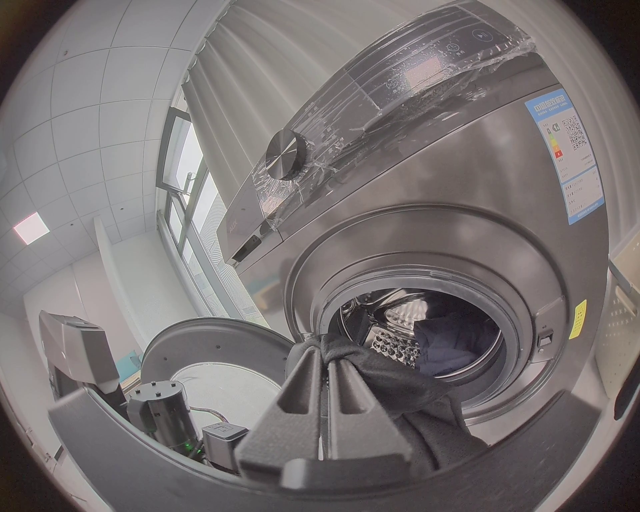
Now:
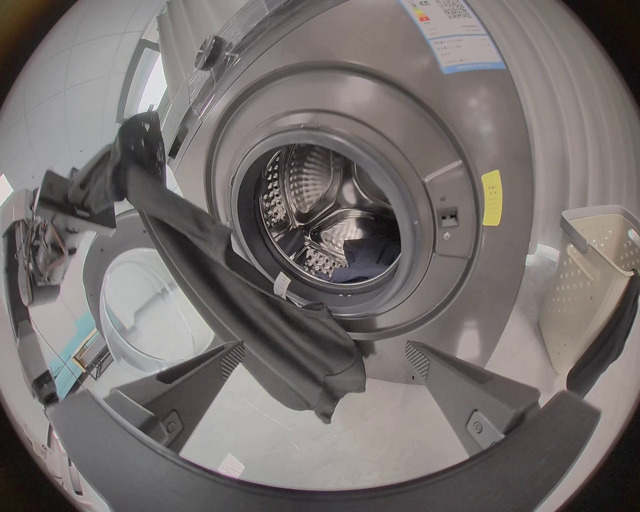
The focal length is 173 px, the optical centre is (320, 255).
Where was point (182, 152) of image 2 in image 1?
[252, 261]
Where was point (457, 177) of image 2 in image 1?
[558, 309]
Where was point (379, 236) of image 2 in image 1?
[452, 315]
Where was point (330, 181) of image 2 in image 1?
hidden
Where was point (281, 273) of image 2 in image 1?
hidden
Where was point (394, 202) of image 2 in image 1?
[507, 336]
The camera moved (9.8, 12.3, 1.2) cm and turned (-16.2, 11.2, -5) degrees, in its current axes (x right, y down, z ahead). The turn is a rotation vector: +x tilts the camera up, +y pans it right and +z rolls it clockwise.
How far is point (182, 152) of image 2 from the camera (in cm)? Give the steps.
Match in image 1: (252, 261)
Lens distortion: too large to triangulate
Depth: about 26.4 cm
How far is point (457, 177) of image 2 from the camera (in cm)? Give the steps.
Match in image 1: (558, 309)
Lens distortion: too large to triangulate
Depth: about 13.1 cm
